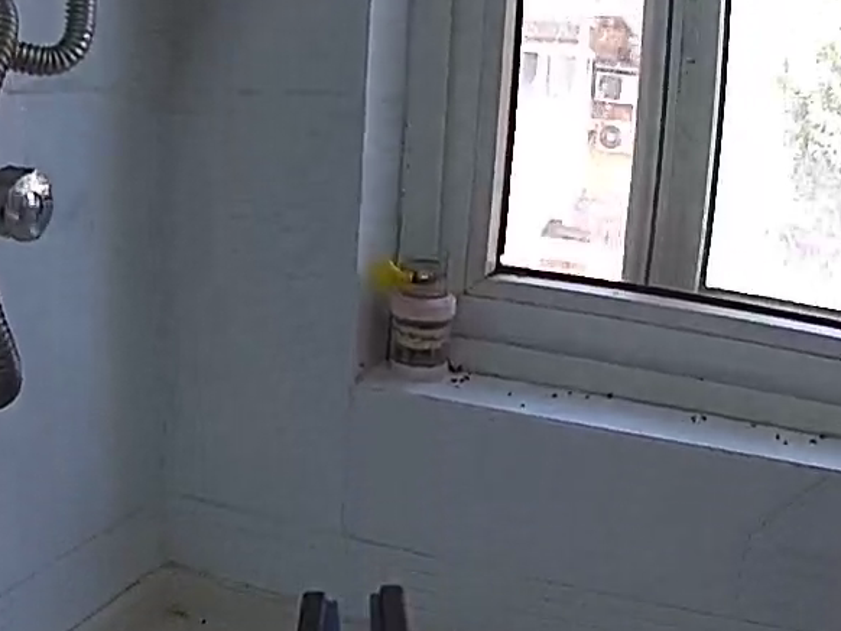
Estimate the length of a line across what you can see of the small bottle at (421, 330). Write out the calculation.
Physical size: about 7.8 cm
Endpoints: (419, 261), (423, 375)
Size in the image = sqrt((423 - 419)^2 + (375 - 261)^2) = 114 px
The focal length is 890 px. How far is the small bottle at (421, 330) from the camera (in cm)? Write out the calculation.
Distance from the camera = focal length * physical size / size in the image = 890 * 7.8 / 114 = 60.9 cm
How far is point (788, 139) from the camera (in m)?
0.553
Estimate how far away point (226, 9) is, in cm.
54.8
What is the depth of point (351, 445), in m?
0.605
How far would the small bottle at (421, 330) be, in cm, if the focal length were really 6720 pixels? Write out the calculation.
Distance from the camera = focal length * physical size / size in the image = 6720 * 7.8 / 114 = 459.8 cm
